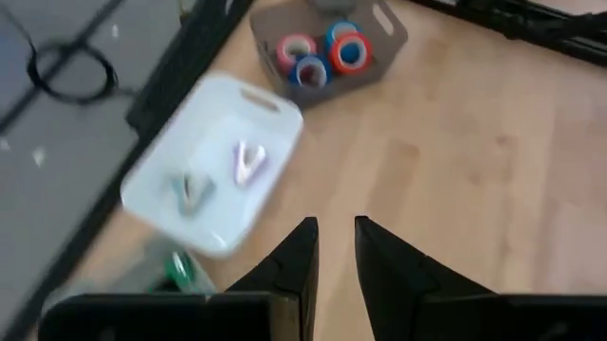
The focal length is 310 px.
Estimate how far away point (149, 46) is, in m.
1.49
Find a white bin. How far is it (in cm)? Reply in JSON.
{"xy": [213, 165], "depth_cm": 42.2}
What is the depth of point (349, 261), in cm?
38.9
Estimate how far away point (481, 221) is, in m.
0.42
